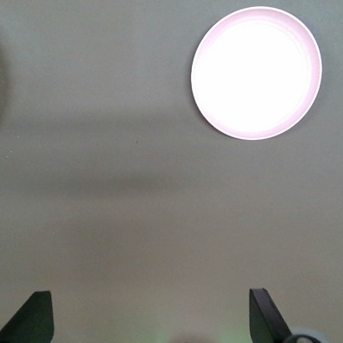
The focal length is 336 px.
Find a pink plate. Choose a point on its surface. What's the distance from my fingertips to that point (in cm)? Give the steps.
Where the fingertips would meet: pixel (150, 295), depth ~ 16.4 cm
Pink plate: pixel (255, 73), depth ~ 52.3 cm
Forward = object depth - fingertip depth = 52.3 - 16.4 = 35.9 cm
Right of the fingertips ~ 14.0 cm
Down from the fingertips ~ -21.6 cm
Straight-line distance = sqrt(forward**2 + right**2 + down**2) = sqrt(35.9**2 + 14.0**2 + (-21.6)**2) = 44.2 cm
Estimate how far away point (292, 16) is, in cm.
48.1
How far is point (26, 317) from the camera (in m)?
0.12
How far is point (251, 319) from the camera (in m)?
0.15
